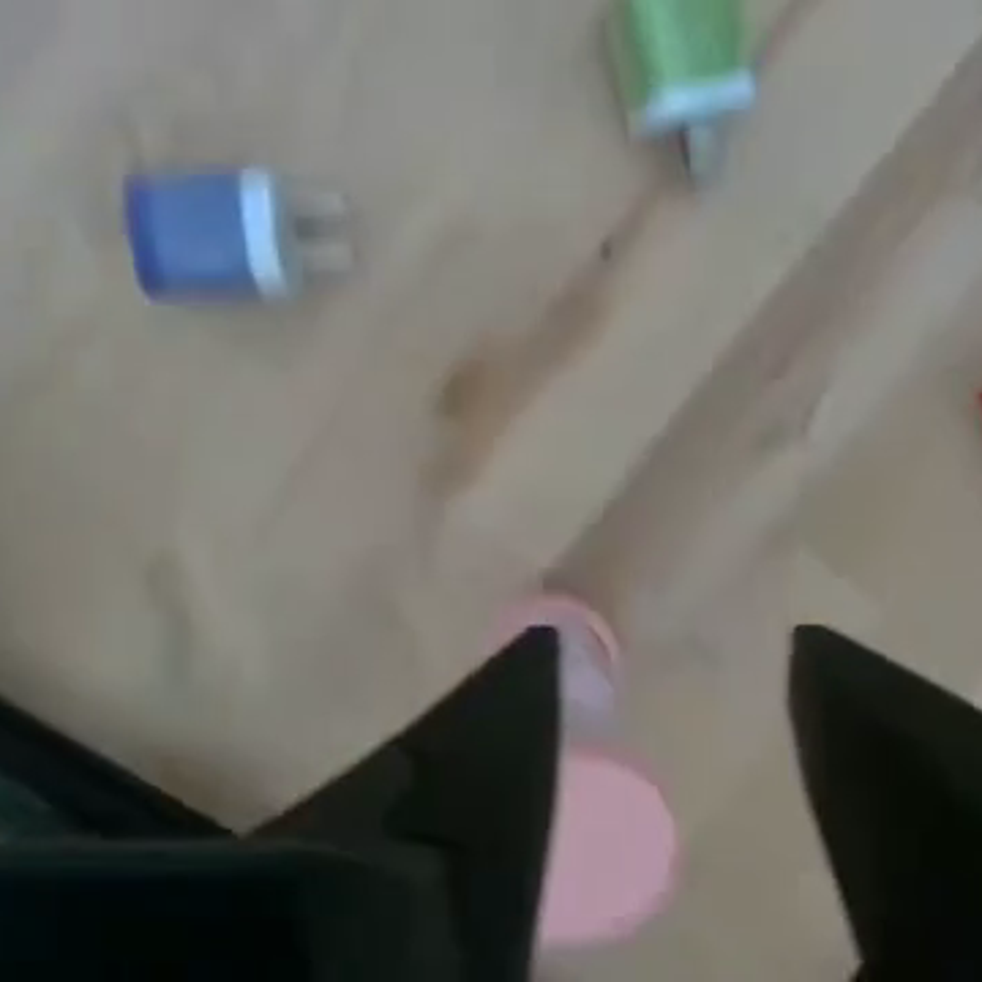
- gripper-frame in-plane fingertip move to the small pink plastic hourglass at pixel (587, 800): Left by 1.0 cm, down by 5.7 cm
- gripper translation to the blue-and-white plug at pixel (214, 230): Left by 9.7 cm, up by 4.4 cm, forward by 11.5 cm
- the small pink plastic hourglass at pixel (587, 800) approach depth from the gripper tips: 4.3 cm
